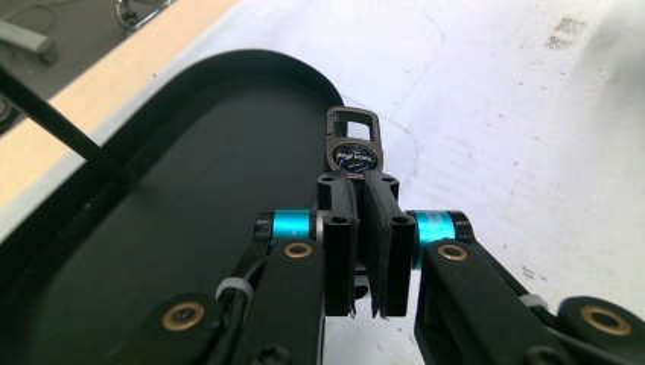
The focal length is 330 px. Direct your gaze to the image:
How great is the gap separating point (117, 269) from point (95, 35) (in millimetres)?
1401

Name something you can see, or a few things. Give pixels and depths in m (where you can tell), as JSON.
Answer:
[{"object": "thin black rod", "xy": [66, 133], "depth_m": 0.186}, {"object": "small dark key fob", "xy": [353, 149]}]

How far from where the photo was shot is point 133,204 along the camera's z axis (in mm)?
241

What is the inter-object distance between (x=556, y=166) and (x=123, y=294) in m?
0.33

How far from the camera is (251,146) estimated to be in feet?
0.86

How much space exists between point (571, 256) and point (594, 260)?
0.048 feet

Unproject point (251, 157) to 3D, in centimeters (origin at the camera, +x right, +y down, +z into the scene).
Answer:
(-5.4, -1.9, 25.8)

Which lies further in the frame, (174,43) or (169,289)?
(174,43)

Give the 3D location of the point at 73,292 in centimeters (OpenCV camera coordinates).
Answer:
(-16.3, 7.4, 21.6)

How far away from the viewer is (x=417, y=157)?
259 millimetres

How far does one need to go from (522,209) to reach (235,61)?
0.25 meters

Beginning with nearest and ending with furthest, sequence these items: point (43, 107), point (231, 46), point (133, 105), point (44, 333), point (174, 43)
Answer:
point (43, 107) → point (44, 333) → point (133, 105) → point (231, 46) → point (174, 43)

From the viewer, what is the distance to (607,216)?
0.770 feet

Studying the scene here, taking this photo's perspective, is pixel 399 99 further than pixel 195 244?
Yes

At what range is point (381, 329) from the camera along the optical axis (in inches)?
8.06

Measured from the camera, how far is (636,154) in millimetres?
258

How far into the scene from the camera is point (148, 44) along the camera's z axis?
0.34 meters

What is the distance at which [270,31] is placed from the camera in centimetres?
32.4
